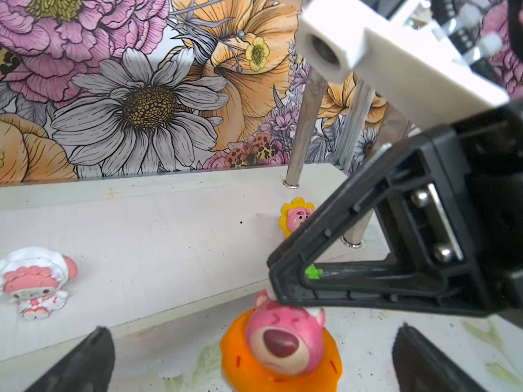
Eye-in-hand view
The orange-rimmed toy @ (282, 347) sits 33 millimetres from the gripper's fingertips.
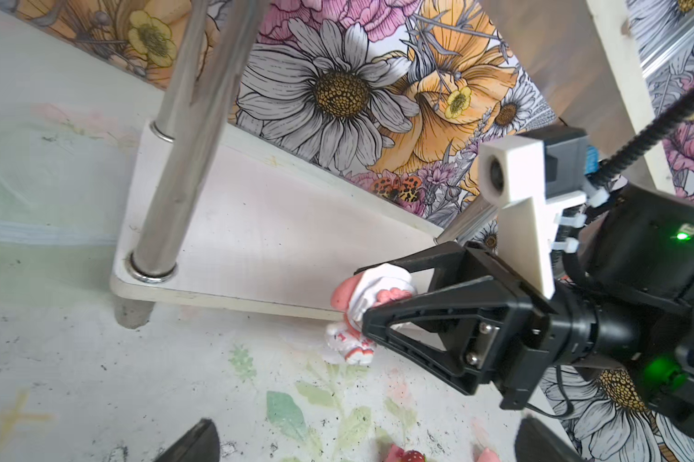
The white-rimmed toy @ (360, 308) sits 87 millimetres from the gripper's fingertips.
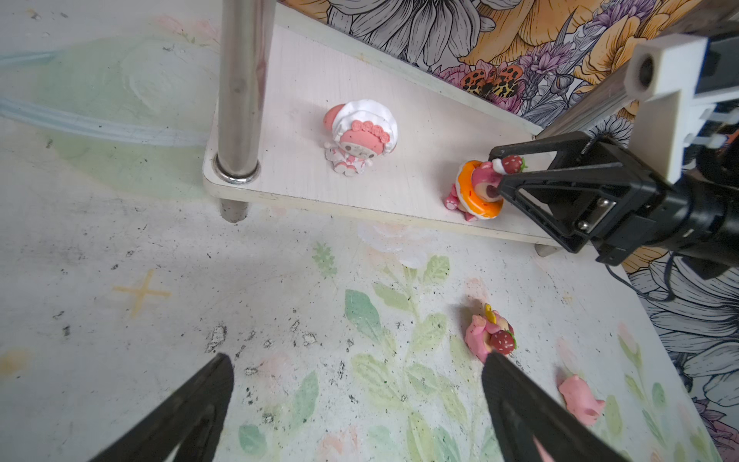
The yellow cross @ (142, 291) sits 179 millimetres from the gripper's fingertips.
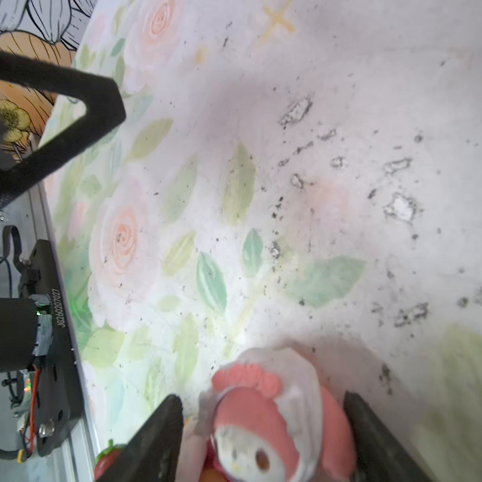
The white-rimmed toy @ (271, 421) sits 15 millimetres from the gripper's fingertips.
